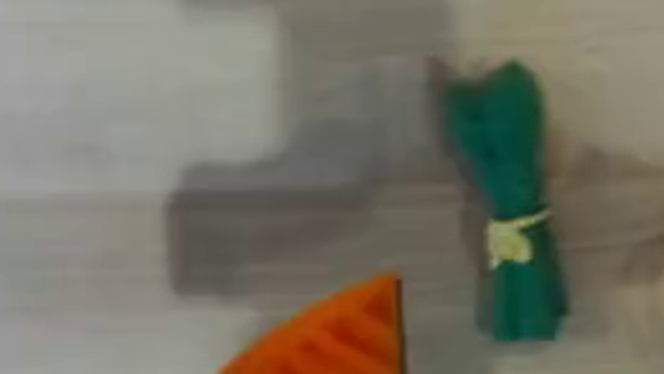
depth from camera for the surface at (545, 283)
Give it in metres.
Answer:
0.326 m
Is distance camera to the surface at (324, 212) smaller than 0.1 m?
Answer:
no
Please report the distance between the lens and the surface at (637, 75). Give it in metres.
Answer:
0.344 m
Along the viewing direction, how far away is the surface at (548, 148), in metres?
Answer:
0.343 m
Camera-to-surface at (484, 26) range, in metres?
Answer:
0.335 m
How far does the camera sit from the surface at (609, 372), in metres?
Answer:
0.360 m
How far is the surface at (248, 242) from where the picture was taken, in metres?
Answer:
0.335 m
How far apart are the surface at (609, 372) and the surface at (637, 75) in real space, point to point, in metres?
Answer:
0.117 m
